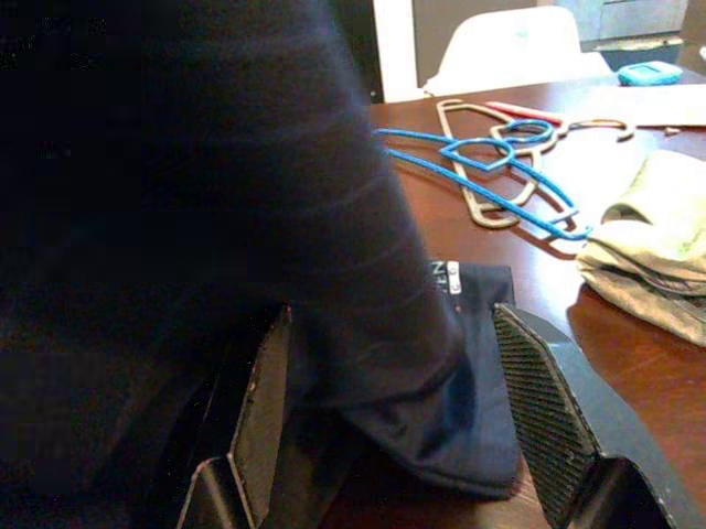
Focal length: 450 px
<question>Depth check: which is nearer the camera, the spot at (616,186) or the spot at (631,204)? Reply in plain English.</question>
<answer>the spot at (631,204)</answer>
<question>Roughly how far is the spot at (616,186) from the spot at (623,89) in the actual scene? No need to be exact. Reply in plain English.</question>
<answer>Somewhere around 255 millimetres.</answer>
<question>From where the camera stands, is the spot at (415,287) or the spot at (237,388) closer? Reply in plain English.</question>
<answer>The spot at (237,388) is nearer the lens.</answer>
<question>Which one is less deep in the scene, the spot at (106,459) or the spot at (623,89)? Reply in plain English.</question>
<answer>Going with the spot at (106,459).</answer>
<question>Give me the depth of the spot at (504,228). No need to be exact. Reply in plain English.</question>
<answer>Close to 363 millimetres.</answer>
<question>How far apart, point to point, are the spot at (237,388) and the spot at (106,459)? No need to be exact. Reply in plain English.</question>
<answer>Roughly 43 millimetres in a straight line.</answer>
